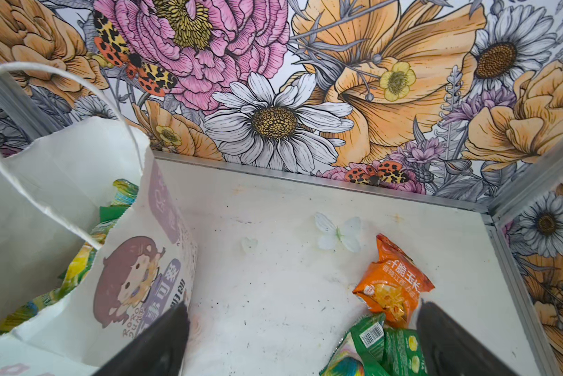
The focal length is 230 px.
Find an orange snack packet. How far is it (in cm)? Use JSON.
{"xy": [390, 288], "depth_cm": 38.0}
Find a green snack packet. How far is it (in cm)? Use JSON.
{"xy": [403, 362], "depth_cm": 31.3}
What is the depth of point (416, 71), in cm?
39.4
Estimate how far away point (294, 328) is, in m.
0.388
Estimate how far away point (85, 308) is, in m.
0.174
